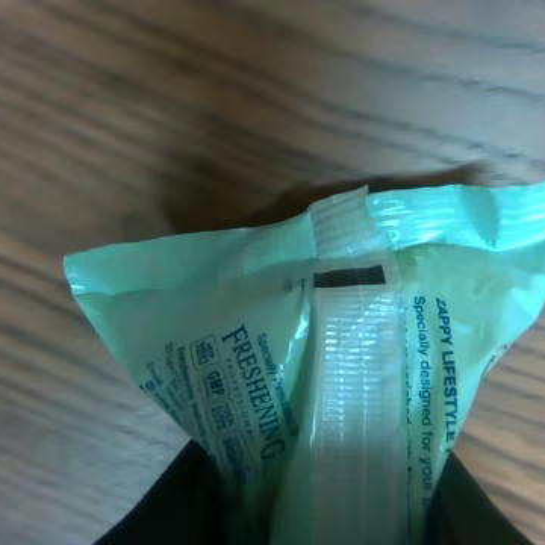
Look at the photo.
Before approaching the green packet, how far must I move horizontally and vertically to be lined up? I need it in inches. Round it. Digits only. Positive means left and up.
[0, 1]

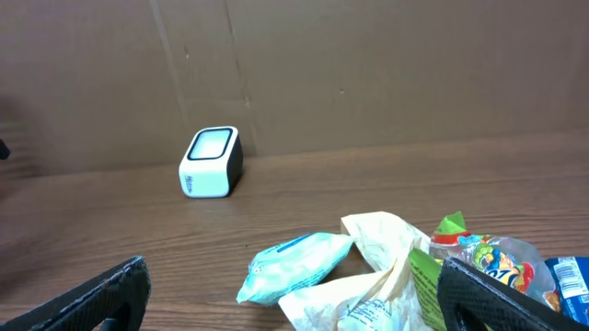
Before approaching the small printed code at <573, 286>, how far must I move horizontally and vertically to be lined up? I need it in inches. Round it. Digits only. Use signs: + is left and up.
[-9, -5]

